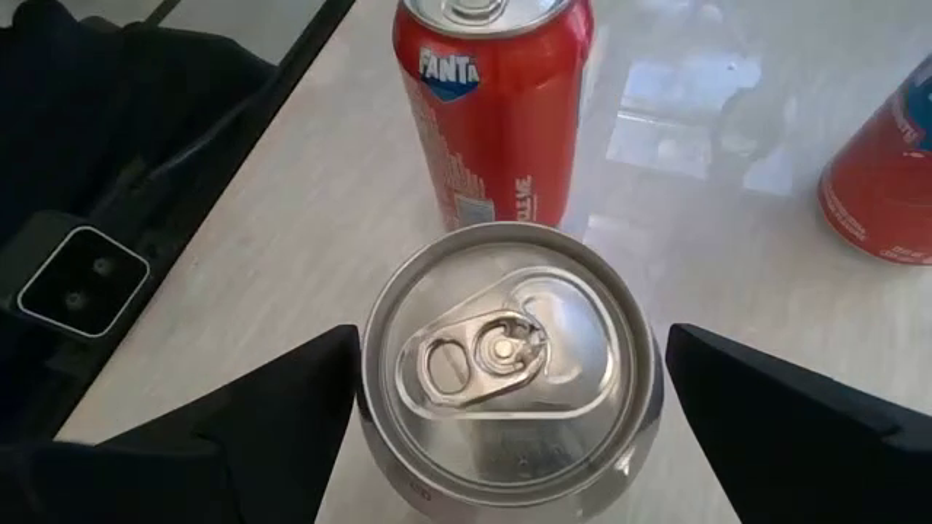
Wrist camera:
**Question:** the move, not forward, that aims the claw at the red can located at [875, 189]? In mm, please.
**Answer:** right 154; up 15

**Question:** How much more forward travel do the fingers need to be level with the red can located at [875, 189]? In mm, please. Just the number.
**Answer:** 96

